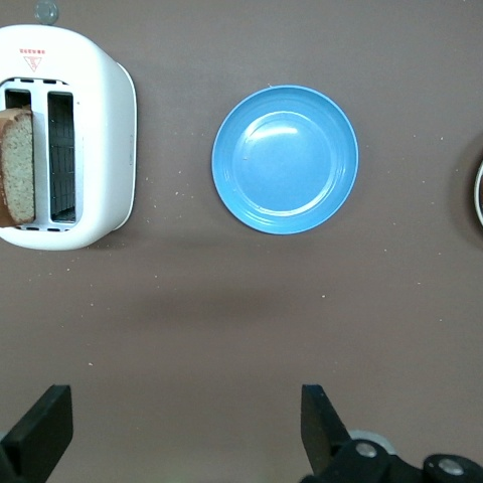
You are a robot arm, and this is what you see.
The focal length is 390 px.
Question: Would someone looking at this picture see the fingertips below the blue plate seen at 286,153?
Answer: Yes.

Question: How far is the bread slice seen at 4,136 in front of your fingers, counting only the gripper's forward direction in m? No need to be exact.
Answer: 0.17 meters from the fingertips.

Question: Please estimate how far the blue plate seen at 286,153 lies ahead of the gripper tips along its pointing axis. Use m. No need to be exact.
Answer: About 0.39 meters along the axis.

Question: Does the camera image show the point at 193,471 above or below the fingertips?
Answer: The point at 193,471 appears below the fingertips in the camera image.

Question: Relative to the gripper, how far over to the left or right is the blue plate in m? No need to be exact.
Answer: Estimate: 0.11 meters right.

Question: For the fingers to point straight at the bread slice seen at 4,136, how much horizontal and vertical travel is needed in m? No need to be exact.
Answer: 0.16 meters left and 0.14 meters up.

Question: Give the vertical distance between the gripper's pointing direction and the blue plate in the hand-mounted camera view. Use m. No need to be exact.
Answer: Go 0.16 meters up.

